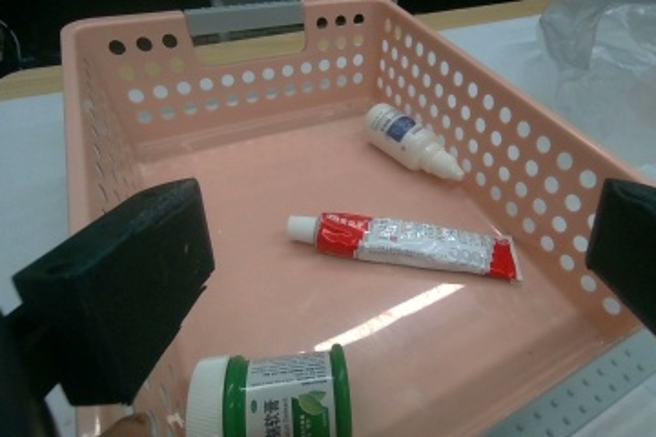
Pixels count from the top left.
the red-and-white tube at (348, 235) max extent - 132 mm.
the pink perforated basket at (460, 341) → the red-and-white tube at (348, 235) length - 81 mm.
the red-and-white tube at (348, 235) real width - 24 mm.
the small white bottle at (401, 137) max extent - 82 mm.
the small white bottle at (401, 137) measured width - 28 mm.
